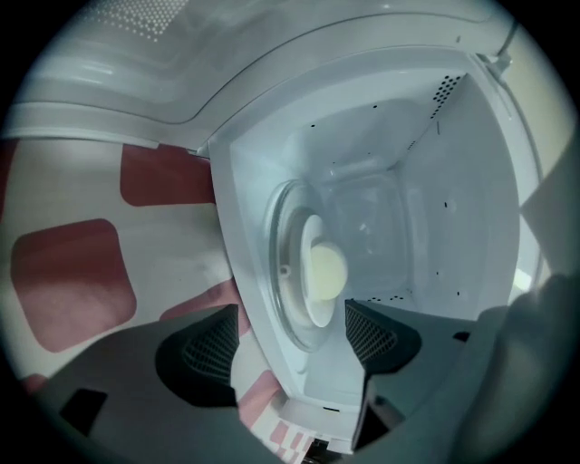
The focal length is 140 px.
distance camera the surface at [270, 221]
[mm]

about 117mm

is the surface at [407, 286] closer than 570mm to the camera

yes

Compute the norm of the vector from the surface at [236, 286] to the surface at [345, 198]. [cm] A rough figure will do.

about 28cm

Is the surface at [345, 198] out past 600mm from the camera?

no

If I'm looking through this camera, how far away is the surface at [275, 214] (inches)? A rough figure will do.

about 5in

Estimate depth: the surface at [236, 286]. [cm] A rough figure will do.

about 13cm

